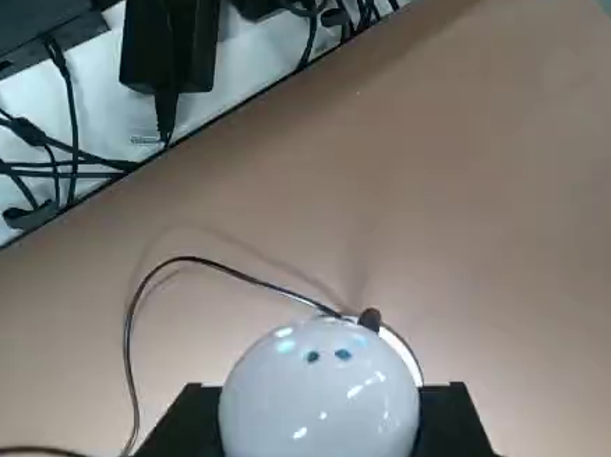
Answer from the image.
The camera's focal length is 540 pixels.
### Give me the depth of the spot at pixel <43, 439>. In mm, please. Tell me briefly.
About 469 millimeters.

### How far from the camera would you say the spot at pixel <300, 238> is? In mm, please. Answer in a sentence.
The camera is 507 millimeters from the spot at pixel <300, 238>.

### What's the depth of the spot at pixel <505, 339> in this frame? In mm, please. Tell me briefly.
Approximately 478 millimeters.

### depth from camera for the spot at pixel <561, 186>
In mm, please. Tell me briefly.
About 514 millimeters.

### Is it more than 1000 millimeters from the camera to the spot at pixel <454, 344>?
No.

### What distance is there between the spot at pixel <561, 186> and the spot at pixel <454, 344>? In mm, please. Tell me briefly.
Approximately 194 millimeters.

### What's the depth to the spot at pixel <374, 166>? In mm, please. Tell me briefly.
About 524 millimeters from the camera.

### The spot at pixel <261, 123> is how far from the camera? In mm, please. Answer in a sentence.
It's 539 millimeters away.

